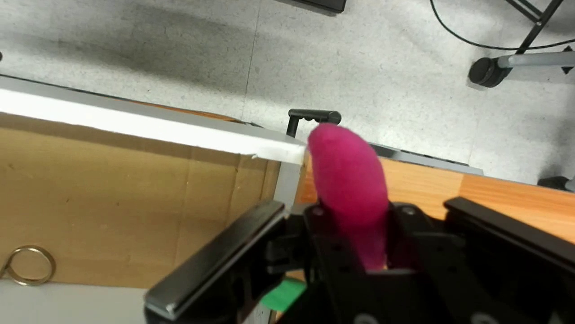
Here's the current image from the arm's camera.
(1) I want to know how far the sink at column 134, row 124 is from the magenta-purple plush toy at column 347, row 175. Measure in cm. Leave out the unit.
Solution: 13.2
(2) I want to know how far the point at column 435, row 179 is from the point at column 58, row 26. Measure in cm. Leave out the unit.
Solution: 80.5
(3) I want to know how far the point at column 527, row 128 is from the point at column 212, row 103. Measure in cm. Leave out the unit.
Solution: 86.3
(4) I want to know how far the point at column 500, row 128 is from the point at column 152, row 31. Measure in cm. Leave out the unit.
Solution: 92.1
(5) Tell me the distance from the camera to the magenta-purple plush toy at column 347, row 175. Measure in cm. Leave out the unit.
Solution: 13.8
